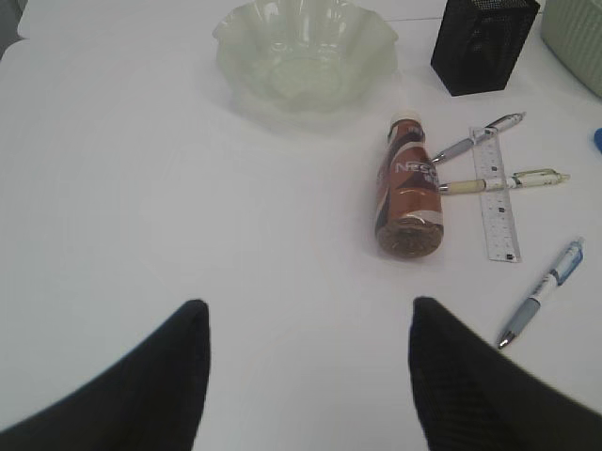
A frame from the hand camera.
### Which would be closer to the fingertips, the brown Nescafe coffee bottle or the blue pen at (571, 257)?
the brown Nescafe coffee bottle

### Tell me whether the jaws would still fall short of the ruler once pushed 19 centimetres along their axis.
yes

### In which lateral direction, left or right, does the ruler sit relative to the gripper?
right

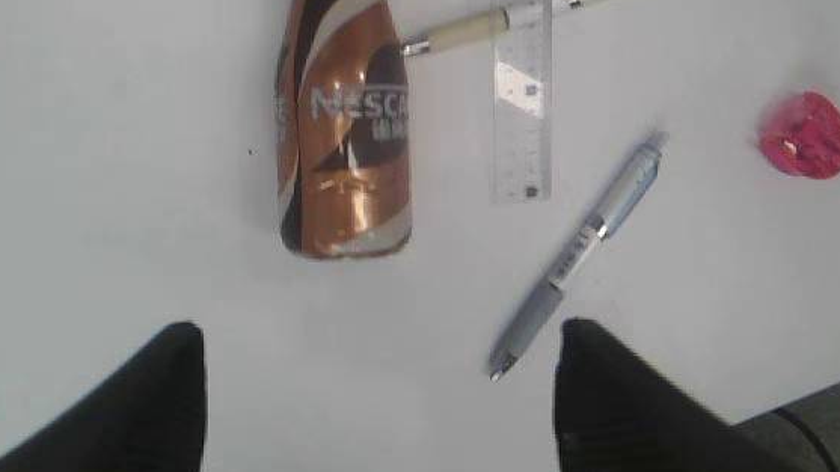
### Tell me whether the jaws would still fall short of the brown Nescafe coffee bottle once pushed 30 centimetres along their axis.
no

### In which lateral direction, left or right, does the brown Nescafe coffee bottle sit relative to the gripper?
left

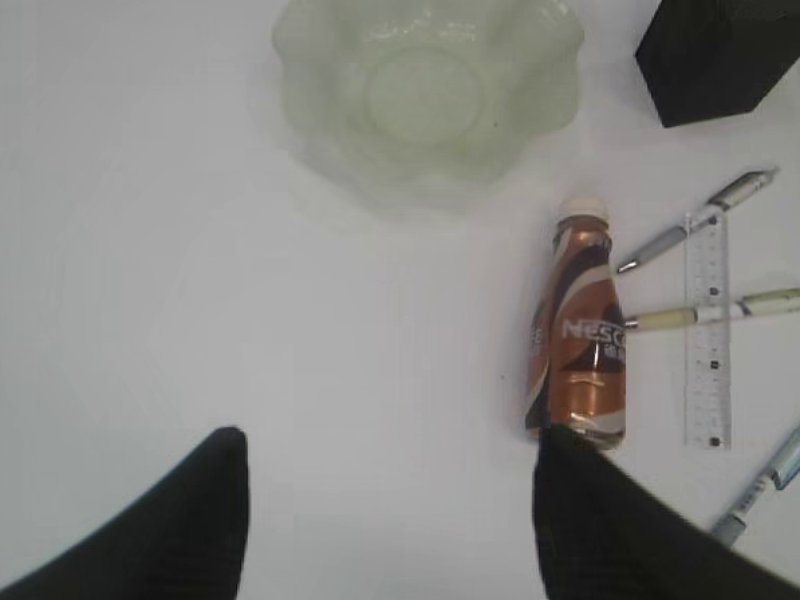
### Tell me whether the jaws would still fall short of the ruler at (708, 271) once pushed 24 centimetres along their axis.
yes

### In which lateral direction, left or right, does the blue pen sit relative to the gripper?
right

